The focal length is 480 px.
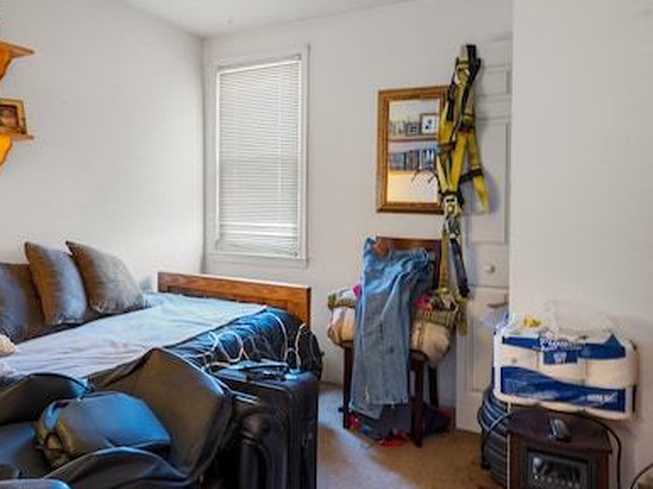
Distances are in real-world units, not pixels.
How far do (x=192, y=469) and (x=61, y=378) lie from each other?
19.3 inches

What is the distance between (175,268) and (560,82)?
292 centimetres

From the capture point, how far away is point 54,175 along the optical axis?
2713mm

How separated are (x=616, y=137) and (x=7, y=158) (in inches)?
112

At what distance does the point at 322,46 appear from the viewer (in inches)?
133

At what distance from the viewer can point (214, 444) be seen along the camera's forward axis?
4.33ft

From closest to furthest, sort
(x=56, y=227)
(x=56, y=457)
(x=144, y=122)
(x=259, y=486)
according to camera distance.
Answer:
(x=56, y=457) → (x=259, y=486) → (x=56, y=227) → (x=144, y=122)

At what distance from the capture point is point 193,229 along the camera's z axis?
3.86m

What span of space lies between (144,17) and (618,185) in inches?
122

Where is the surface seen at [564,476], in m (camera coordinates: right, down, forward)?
(0.69, 0.68, 1.54)

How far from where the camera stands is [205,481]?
55.5 inches

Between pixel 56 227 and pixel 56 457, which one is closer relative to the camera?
pixel 56 457

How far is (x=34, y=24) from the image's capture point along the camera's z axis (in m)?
2.49

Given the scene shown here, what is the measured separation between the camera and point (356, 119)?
333 centimetres

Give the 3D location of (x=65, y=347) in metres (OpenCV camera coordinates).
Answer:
(-1.18, 0.46, 2.10)

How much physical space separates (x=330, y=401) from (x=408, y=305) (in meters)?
0.99

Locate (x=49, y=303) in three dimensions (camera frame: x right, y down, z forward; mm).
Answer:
(-1414, 296, 2348)

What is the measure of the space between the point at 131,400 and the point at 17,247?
173 cm

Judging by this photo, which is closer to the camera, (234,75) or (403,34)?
(403,34)

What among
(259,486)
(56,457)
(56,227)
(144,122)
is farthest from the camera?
(144,122)

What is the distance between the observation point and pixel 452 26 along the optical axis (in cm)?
302

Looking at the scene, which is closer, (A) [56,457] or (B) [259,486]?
(A) [56,457]

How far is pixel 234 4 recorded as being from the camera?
3096mm
